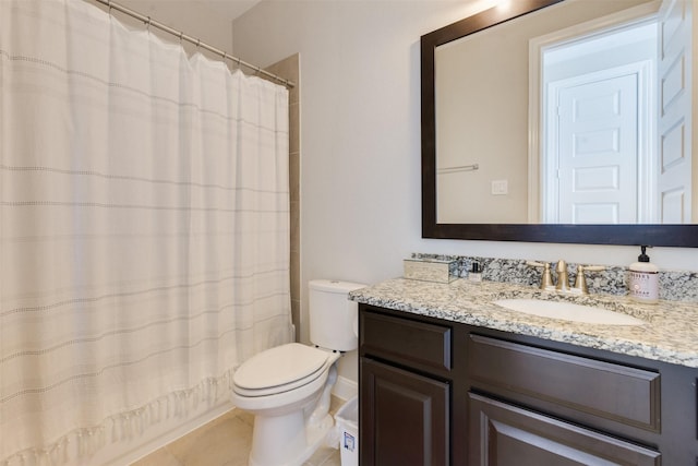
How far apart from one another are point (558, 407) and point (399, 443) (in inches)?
20.6

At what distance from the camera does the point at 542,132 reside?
4.01 feet

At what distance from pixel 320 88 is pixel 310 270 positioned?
1.12 metres

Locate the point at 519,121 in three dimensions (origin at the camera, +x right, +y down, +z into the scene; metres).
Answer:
(0.69, -0.45, 1.28)

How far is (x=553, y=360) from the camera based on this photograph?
79 centimetres

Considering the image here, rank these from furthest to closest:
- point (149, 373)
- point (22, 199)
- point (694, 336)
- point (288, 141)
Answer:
point (288, 141)
point (149, 373)
point (22, 199)
point (694, 336)

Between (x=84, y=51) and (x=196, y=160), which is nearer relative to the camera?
(x=84, y=51)

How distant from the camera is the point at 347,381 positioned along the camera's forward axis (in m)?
1.88

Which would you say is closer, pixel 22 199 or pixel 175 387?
pixel 22 199

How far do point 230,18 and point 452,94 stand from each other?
195 centimetres

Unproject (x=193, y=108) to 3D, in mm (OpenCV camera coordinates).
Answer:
(-766, -613, 1551)

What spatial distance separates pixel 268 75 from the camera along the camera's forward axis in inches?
80.5

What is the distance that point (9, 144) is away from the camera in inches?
42.9

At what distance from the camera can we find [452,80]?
1.43m

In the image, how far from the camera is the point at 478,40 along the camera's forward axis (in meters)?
1.36

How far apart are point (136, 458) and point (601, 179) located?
89.5 inches

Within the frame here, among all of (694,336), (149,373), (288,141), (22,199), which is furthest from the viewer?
(288,141)

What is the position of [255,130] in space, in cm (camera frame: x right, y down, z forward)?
(-54, -60, 183)

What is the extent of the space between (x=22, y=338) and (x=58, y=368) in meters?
0.16

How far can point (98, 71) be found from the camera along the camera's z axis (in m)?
1.26

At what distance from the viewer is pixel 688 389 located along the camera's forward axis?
26.1 inches

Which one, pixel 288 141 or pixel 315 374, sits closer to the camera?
pixel 315 374

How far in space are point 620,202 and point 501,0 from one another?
3.05ft
